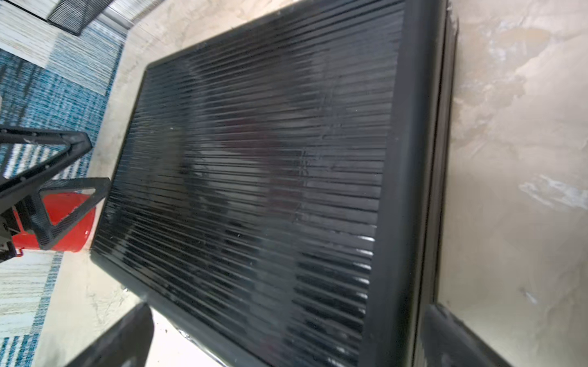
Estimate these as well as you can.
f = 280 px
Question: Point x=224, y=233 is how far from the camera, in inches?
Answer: Approx. 6.7 in.

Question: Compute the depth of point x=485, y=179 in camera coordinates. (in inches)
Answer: Approx. 6.0 in.

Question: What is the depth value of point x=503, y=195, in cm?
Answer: Approx. 14.5 cm.

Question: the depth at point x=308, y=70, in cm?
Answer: Approx. 16.1 cm.

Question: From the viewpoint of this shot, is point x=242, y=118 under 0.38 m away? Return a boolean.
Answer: True

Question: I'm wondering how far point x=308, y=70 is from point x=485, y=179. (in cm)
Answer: Approx. 11.3 cm.

